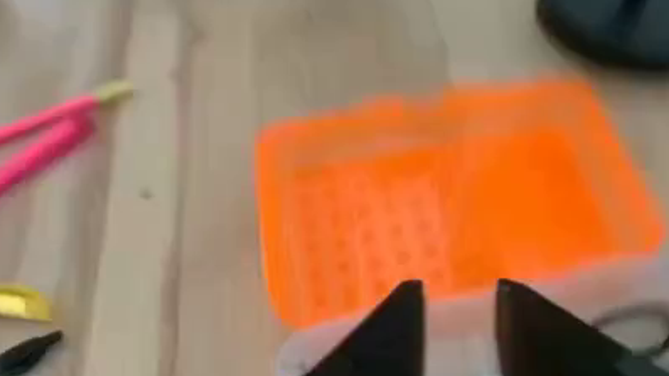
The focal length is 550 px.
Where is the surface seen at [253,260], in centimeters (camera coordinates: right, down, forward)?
(-4.6, 4.3, 33.0)

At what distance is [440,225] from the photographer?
0.328m

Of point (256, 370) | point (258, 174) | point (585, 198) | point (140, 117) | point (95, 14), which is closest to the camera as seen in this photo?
point (256, 370)

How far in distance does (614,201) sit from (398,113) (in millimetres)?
152

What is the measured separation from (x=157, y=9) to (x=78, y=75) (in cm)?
8.6

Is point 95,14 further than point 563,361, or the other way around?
point 95,14

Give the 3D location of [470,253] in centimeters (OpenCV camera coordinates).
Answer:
(8.0, 3.8, 31.4)

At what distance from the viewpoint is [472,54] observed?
0.416 metres

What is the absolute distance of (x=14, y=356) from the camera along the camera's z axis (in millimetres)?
305

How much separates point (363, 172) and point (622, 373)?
0.295 meters

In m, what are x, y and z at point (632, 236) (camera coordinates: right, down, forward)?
(0.172, 0.028, 0.298)

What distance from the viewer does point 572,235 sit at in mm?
313

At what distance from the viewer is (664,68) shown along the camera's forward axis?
1.201ft

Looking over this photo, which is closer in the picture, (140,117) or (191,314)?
(191,314)

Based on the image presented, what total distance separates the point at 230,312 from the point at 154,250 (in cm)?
6.5

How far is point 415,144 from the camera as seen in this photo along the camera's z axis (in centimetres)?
36.0

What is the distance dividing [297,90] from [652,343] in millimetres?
283

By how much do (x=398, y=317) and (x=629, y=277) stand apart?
239mm

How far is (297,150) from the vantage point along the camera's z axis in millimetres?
371

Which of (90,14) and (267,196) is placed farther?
(90,14)

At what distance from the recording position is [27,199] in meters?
0.370

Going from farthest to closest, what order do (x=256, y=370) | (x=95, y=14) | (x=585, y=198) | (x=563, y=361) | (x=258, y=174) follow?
(x=95, y=14)
(x=258, y=174)
(x=585, y=198)
(x=256, y=370)
(x=563, y=361)

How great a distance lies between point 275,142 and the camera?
37.9 centimetres
